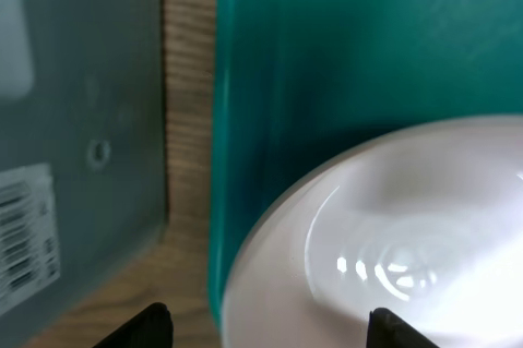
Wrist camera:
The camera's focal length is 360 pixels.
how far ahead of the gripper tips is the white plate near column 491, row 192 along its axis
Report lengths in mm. 27 mm
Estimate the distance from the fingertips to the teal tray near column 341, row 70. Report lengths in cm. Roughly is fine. 8 cm
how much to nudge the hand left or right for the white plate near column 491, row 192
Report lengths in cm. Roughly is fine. Right: 7 cm
